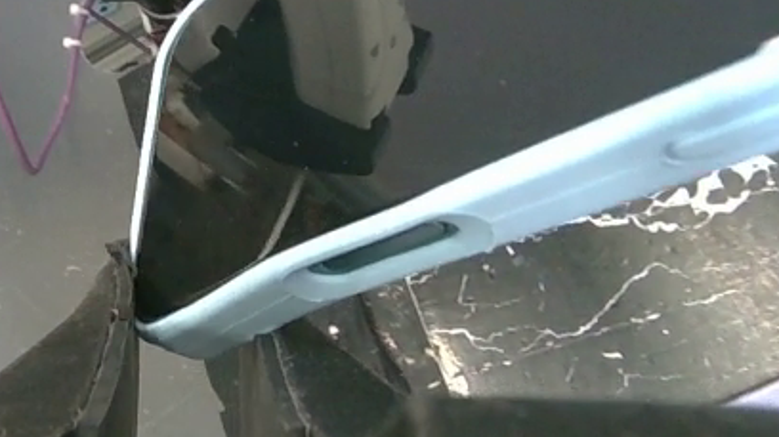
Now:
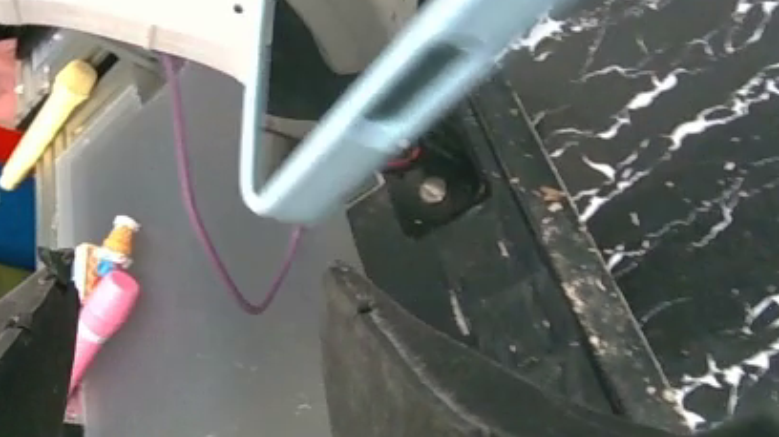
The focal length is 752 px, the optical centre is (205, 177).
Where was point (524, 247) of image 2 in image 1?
hidden
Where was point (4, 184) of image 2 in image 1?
out of view
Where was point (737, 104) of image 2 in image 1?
hidden
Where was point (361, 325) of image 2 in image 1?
on the gripper
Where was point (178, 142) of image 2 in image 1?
out of view
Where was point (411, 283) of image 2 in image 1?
hidden
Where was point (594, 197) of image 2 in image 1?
hidden
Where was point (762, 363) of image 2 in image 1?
hidden
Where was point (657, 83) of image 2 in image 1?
out of view
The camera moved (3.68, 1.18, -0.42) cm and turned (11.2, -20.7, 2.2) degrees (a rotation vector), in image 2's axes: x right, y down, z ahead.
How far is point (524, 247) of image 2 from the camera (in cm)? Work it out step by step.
Same point in image 1: hidden, so can't triangulate
Depth by eye ≈ 47.9 cm
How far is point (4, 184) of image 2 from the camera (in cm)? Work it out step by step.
Same point in image 1: out of view, so can't triangulate
Depth by eye ≈ 109.2 cm
